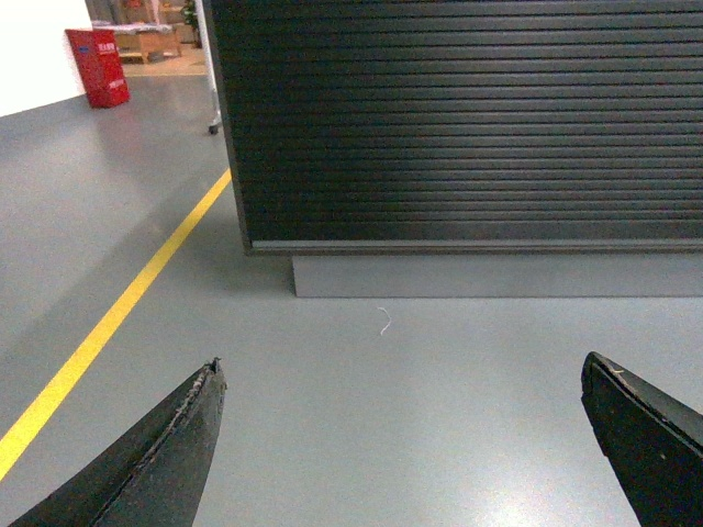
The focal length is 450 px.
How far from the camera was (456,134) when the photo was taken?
0.856 meters

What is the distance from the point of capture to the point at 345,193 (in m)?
0.926

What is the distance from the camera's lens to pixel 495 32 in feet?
2.517

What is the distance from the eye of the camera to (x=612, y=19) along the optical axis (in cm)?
75.1

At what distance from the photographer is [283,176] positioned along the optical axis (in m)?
0.917

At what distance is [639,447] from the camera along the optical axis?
0.081 metres

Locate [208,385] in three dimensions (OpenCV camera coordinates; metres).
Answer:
(-0.032, 0.023, 0.091)

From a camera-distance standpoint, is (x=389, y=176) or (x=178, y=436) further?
(x=389, y=176)

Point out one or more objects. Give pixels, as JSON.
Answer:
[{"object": "red box", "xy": [100, 66]}]

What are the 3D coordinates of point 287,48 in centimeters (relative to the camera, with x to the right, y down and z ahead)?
(-13.2, -40.4, 79.1)

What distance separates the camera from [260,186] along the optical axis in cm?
93.3

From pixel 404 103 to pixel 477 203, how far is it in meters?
0.254

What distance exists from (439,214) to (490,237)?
0.415 ft

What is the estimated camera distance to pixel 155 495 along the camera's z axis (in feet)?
0.243

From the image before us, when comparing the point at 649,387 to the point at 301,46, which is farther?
the point at 301,46

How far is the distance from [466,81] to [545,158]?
0.223 metres

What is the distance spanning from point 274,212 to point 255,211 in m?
0.042
